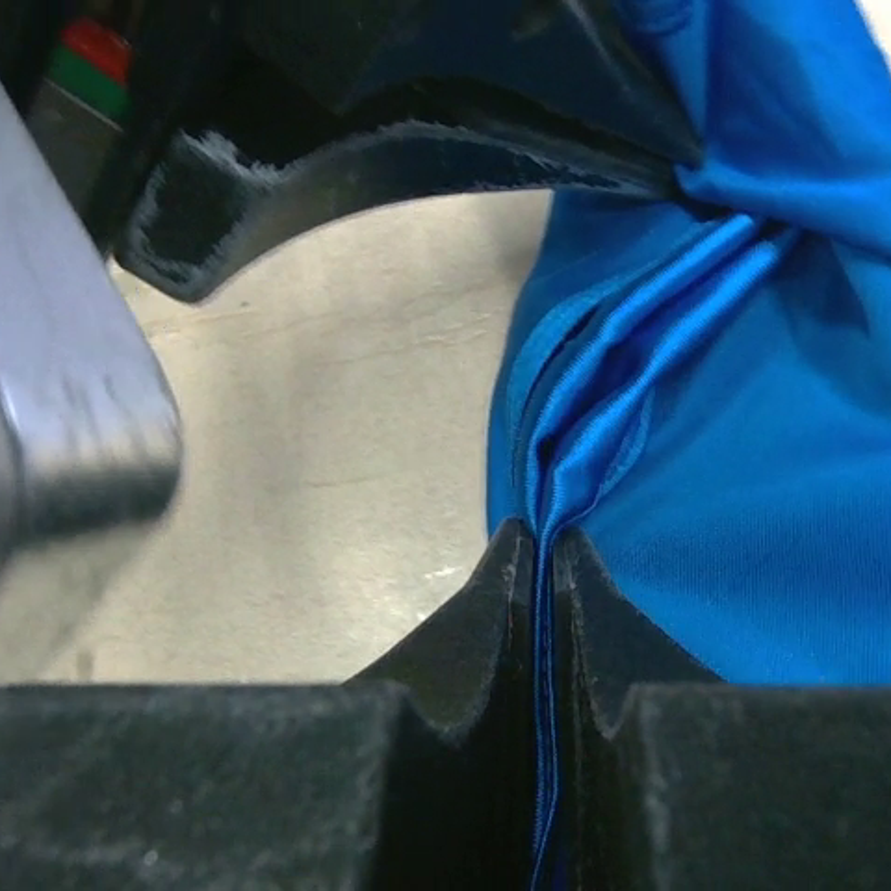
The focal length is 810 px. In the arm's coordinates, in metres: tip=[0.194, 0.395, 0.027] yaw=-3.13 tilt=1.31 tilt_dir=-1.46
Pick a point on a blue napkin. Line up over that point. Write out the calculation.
Blue napkin: pixel (763, 390)
Where the gripper would land: (573, 565)
Offset right in the picture ~ 0.041 m
Offset up in the picture ~ 0.030 m
Picture right, in the arm's axes = (cos(yaw), sin(yaw)) = (cos(-3.13), sin(-3.13)) = (-1.000, -0.012)
Picture up, in the arm's axes = (-sin(yaw), cos(yaw)) = (0.012, -1.000)
Move = offset right * picture right + offset up * picture up = 0.041 * (-1.000, -0.012) + 0.030 * (0.012, -1.000) = (-0.041, -0.030) m
Goal = tip + move = (0.194, 0.395) + (-0.041, -0.030) = (0.153, 0.365) m
Distance to move = sqrt((-0.041)**2 + (-0.030)**2) = 0.051 m
Already lined up (within 0.02 m)? 0.051 >= 0.02, so no
